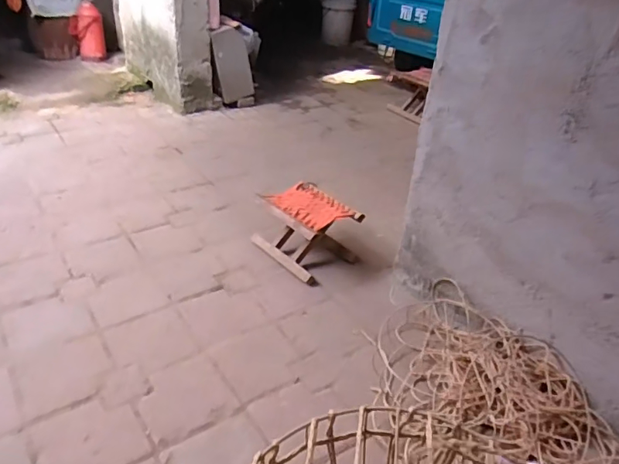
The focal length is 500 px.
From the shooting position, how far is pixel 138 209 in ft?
6.161

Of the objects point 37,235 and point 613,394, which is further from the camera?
point 37,235

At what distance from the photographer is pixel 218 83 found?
2.823 m

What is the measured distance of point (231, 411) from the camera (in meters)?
1.104

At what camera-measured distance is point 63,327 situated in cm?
129.4

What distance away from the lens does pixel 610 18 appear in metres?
0.879

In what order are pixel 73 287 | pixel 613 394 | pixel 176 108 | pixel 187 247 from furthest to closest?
pixel 176 108 → pixel 187 247 → pixel 73 287 → pixel 613 394

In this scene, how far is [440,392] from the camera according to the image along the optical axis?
46.73 inches

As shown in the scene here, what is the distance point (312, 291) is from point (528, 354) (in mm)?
615

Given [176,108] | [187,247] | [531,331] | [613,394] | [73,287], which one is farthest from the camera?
[176,108]

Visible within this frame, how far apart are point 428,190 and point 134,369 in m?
0.879

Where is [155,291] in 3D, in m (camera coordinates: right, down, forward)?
(-0.448, 0.173, 1.451)

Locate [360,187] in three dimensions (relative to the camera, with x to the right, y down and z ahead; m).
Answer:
(0.215, -0.189, 2.109)

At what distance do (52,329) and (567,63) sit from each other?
133.9cm

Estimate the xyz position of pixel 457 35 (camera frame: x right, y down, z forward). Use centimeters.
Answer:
(33.9, -44.8, 113.6)

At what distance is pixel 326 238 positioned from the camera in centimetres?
168.3

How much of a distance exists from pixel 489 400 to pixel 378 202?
996 millimetres

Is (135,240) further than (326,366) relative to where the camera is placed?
Yes

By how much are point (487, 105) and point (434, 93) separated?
160 millimetres

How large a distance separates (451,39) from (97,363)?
114.1 cm

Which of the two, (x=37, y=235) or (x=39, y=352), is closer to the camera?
(x=39, y=352)

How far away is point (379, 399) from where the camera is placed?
1142mm

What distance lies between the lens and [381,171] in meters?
2.216
